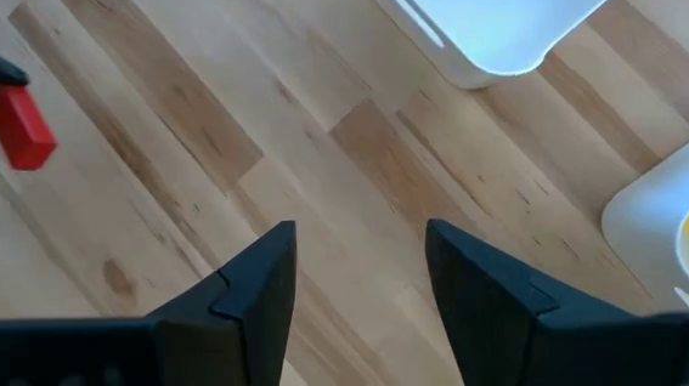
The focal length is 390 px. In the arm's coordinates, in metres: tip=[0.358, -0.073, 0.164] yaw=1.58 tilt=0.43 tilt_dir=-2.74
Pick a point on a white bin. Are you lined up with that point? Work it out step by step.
White bin: at (486, 20)
Where the gripper would land: (385, 204)
Gap right in the picture ≈ 0.069 m
Gap up in the picture ≈ 0.127 m
Picture right, in the arm's axes = (cos(yaw), sin(yaw)) = (cos(1.58), sin(1.58)) = (-0.009, 1.000)
Picture up, in the arm's axes = (-sin(yaw), cos(yaw)) = (-1.000, -0.009)
Move = gap right · picture right + gap up · picture up = 0.069 · (-0.009, 1.000) + 0.127 · (-1.000, -0.009) = (-0.128, 0.068) m
Target = tip + move = (0.358, -0.073) + (-0.128, 0.068) = (0.230, -0.005) m
Length of the move = √((-0.128)² + 0.068²) = 0.145 m
Lined up (within 0.02 m)? 0.145 ≥ 0.02, so no
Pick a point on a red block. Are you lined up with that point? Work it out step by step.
Red block: at (6, 101)
Where the gripper would land: (385, 204)
Gap right in the picture ≈ -0.223 m
Gap up in the picture ≈ 0.065 m
Picture right, in the arm's axes = (cos(yaw), sin(yaw)) = (cos(1.58), sin(1.58)) = (-0.009, 1.000)
Picture up, in the arm's axes = (-sin(yaw), cos(yaw)) = (-1.000, -0.009)
Move = gap right · picture right + gap up · picture up = -0.223 · (-0.009, 1.000) + 0.065 · (-1.000, -0.009) = (-0.063, -0.224) m
Target = tip + move = (0.358, -0.073) + (-0.063, -0.224) = (0.295, -0.297) m
Length of the move = √((-0.063)² + (-0.224)²) = 0.233 m
Lined up (within 0.02 m)? 0.233 ≥ 0.02, so no
